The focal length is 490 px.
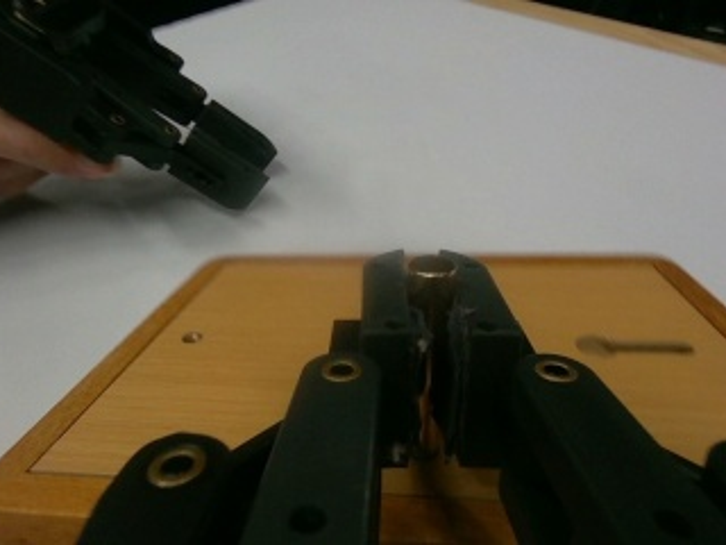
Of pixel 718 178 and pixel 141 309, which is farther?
pixel 718 178

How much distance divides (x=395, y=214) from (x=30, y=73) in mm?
159

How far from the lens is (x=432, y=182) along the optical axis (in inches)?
9.97

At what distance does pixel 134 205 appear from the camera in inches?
10.36

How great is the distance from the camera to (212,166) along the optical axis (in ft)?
0.732

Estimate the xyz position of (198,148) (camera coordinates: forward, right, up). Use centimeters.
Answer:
(22.0, -7.3, 5.5)

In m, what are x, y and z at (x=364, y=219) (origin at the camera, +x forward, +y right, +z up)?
(0.237, 0.001, 0.026)

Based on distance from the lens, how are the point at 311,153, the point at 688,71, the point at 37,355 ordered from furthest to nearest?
the point at 688,71 > the point at 311,153 > the point at 37,355

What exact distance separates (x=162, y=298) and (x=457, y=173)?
0.155 meters

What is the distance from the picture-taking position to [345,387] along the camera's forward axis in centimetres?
7.0

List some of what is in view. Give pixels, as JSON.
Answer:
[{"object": "seemingly brass-coloured peg", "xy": [432, 273]}, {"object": "orange-brown wooden board", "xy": [255, 350]}]

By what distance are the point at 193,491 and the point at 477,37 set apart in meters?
0.415

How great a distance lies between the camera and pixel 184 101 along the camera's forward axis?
251 mm

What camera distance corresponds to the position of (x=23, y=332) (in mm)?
204

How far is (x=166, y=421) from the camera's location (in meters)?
0.104

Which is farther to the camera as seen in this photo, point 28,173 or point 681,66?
point 681,66

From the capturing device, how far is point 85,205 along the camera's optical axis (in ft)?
0.877

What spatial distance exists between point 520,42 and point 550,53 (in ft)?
0.099
